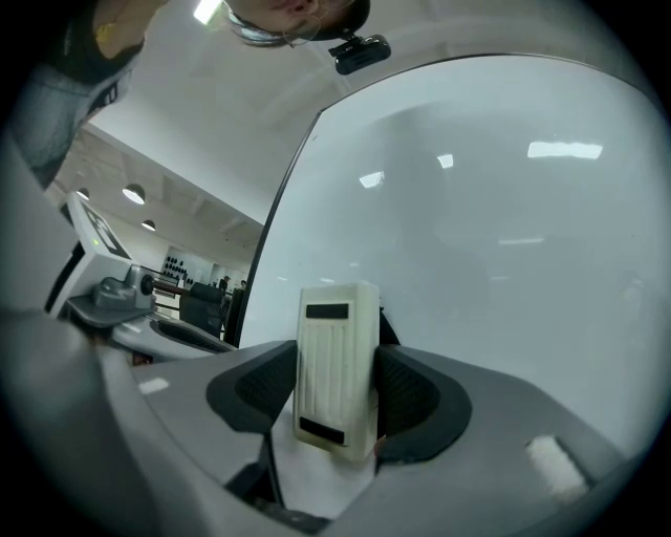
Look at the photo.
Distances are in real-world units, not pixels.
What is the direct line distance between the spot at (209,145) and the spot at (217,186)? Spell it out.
Two feet
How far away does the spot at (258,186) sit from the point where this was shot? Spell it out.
Seven feet
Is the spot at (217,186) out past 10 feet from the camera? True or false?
False
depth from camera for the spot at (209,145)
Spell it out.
Five feet
